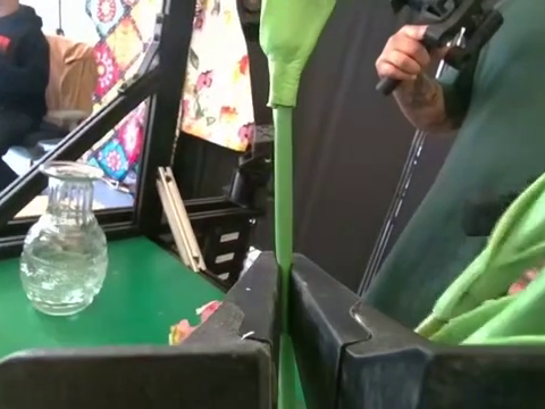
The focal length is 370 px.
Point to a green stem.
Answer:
[282, 232]

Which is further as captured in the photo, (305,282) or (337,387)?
(305,282)

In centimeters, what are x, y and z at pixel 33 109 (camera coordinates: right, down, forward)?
(-138.2, -54.8, 202.7)

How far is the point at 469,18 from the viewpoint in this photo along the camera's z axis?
58.2cm

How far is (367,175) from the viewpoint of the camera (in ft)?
6.763

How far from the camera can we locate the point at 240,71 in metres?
2.295

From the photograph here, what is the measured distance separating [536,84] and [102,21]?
10.117ft

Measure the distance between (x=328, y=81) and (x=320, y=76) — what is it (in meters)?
0.055

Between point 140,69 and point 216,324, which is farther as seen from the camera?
point 140,69

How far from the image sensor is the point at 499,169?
0.544 m

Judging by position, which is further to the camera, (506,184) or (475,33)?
(475,33)

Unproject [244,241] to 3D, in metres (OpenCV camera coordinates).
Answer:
(-0.054, 0.070, 0.696)

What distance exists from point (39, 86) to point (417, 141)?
2.051 meters

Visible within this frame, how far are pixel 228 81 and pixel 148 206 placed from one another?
1999 millimetres

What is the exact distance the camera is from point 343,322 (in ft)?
0.217

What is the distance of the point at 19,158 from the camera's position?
6.879 ft

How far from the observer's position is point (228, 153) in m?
2.429

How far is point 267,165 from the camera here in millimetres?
687
